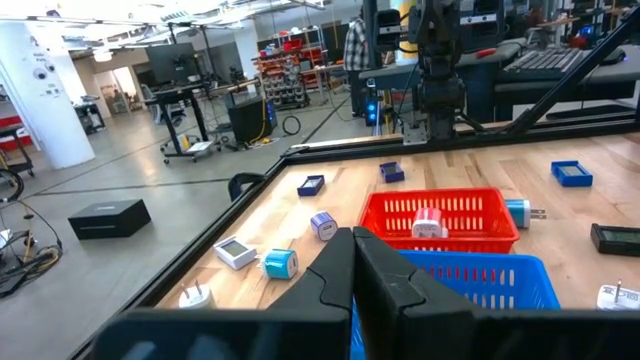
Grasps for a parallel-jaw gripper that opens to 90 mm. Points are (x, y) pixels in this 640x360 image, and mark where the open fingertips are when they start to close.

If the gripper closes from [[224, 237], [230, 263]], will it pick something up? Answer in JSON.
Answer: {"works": false, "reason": "finger_hits_object"}

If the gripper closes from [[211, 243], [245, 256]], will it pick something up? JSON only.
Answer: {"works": false, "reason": "finger_hits_object"}

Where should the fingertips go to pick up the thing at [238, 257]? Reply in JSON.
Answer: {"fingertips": [[210, 269], [244, 237]]}

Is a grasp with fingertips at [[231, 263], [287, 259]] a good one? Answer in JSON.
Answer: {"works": false, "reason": "slips"}

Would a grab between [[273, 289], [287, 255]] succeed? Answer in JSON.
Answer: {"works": true}

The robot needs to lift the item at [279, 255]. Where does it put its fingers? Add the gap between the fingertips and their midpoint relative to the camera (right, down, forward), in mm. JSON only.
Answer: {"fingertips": [[252, 269], [311, 266]], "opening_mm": 75, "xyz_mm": [-50, 103, 392]}

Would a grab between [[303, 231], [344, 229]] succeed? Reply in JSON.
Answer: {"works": true}

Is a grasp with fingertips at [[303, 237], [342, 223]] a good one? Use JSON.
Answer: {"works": true}

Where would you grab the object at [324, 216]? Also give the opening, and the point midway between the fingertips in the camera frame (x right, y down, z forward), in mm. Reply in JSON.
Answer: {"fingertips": [[308, 237], [338, 224]], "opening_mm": 48, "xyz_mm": [1, 67, 456]}

